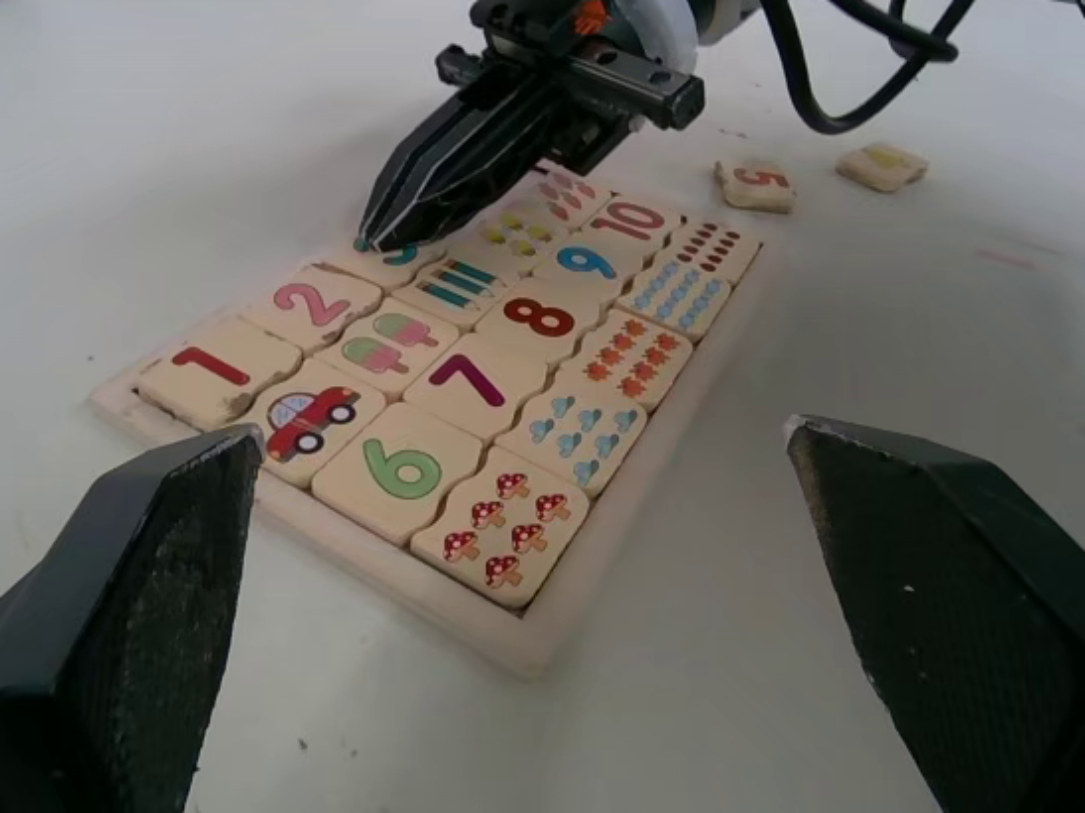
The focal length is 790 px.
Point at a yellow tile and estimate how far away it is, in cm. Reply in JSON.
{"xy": [881, 161], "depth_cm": 33.8}
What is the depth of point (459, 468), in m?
0.18
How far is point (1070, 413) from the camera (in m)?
0.22
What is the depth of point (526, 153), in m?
0.24
